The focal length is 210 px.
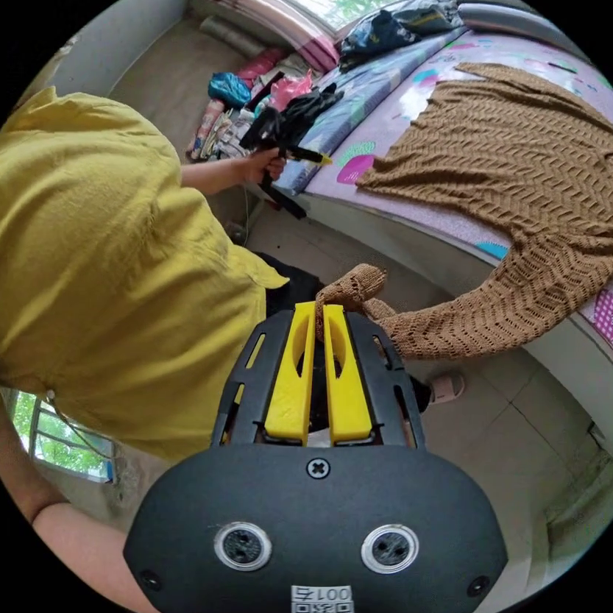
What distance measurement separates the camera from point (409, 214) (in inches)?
14.21

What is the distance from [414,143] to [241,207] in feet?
9.002

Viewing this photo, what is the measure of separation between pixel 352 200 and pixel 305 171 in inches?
11.29

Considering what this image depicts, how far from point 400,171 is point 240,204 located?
274.1 centimetres

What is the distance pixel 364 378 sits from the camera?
7.3cm

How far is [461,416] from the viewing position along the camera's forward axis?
0.654 m

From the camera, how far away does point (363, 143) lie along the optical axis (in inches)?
20.92

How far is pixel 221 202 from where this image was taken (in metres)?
2.496

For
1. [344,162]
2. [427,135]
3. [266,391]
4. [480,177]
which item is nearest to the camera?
[266,391]

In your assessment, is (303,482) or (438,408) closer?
(303,482)

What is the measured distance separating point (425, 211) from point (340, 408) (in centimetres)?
40.9

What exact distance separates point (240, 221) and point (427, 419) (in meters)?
3.054

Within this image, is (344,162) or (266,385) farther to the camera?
(344,162)

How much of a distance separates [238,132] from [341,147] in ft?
4.113

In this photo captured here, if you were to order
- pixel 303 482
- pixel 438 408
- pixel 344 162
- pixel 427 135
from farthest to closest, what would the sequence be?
pixel 438 408 → pixel 344 162 → pixel 427 135 → pixel 303 482

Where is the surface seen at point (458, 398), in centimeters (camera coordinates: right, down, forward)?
(65.0, 39.8, 68.8)

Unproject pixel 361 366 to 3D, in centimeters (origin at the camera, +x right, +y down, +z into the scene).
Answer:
(2.2, 2.4, 7.8)

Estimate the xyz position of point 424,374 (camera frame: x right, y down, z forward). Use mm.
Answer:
(538, 311, 823)

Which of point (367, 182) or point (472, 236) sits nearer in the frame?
point (472, 236)

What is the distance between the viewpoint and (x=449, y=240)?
0.293 metres

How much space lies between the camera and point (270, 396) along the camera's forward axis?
2.74 inches

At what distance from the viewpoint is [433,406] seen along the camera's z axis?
759mm

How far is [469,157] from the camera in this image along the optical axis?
26.6cm
